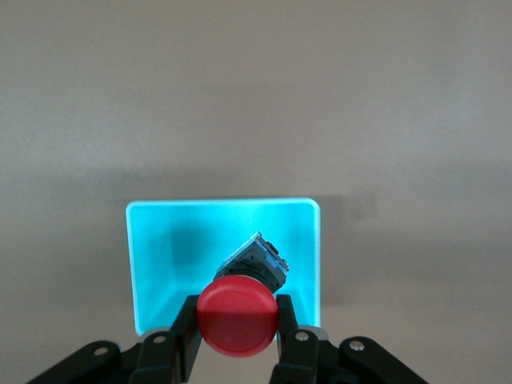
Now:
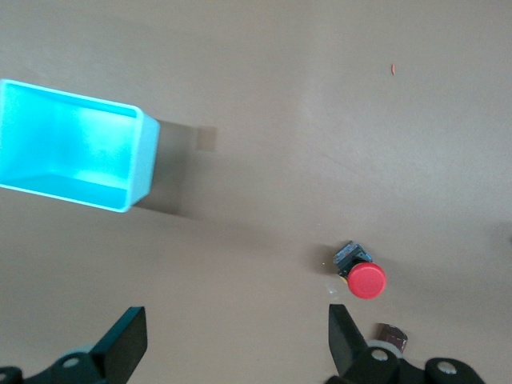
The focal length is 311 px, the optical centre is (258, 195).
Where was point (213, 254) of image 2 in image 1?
[394, 341]
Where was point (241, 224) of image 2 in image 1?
[423, 298]
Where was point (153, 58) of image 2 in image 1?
[277, 122]
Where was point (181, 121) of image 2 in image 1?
[326, 190]
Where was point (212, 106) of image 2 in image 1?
[362, 164]
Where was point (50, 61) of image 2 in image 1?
[150, 154]
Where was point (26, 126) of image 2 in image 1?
[150, 248]
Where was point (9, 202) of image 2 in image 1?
[129, 333]
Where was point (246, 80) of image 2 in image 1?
[399, 122]
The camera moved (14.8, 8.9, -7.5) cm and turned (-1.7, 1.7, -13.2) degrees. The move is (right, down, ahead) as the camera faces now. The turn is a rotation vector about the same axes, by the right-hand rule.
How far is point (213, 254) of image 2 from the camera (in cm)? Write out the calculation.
Match in image 1: (394, 341)
Lens distortion: small
With the camera's turn undone = (394, 341) rotated by (1.7, -1.7, 13.2) degrees = (347, 354)
Parallax in x = 347 − 213 = 134 px
Pixels from centre = 347 − 258 = 89 px
Depth = (focal length × move right − pixels from centre × move ahead) ÷ parallax = (311 × 14.8 − 89 × (-7.5)) ÷ 134 = (4602.8 − (-667.5)) ÷ 134 = 5270.3 ÷ 134 = 39.3 cm
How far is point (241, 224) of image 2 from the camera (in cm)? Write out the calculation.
Match in image 1: (423, 298)
Lens distortion: small
With the camera's turn undone = (423, 298) rotated by (1.7, -1.7, 13.2) degrees = (384, 319)
Parallax in x = 384 − 241 = 143 px
Pixels from centre = 384 − 258 = 126 px
Depth = (focal length × move right − pixels from centre × move ahead) ÷ parallax = (311 × 14.8 − 126 × (-7.5)) ÷ 143 = (4602.8 − (-945)) ÷ 143 = 5547.8 ÷ 143 = 38.8 cm
